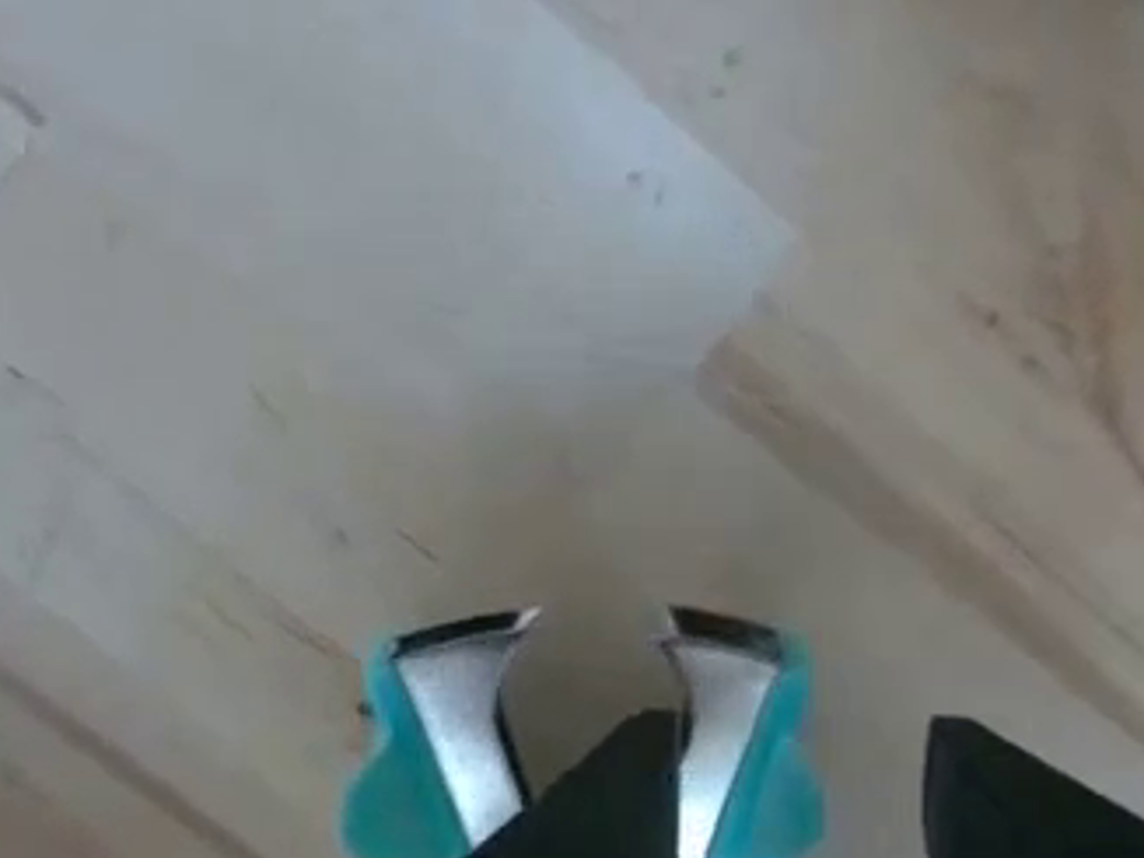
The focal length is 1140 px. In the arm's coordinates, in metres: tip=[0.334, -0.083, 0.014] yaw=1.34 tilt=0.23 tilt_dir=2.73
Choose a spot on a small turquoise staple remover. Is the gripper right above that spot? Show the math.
Small turquoise staple remover: at (435, 793)
Going straight down, the gripper lands at: (801, 740)
Error right in the image ≈ -0.038 m
Error up in the image ≈ -0.005 m
Image right, in the arm's axes = (cos(yaw), sin(yaw)) = (cos(1.34), sin(1.34)) = (0.229, 0.973)
Image up, in the arm's axes = (-sin(yaw), cos(yaw)) = (-0.973, 0.229)
Move = error right × image right + error up × image up = -0.038 × (0.229, 0.973) + (-0.005) × (-0.973, 0.229) = (-0.004, -0.038) m
New position = tip + move = (0.334, -0.083) + (-0.004, -0.038) = (0.330, -0.121) m
Length of the move = √((-0.004)² + (-0.038)²) = 0.038 m
Lined up (within 0.02 m)? 0.038 ≥ 0.02, so no
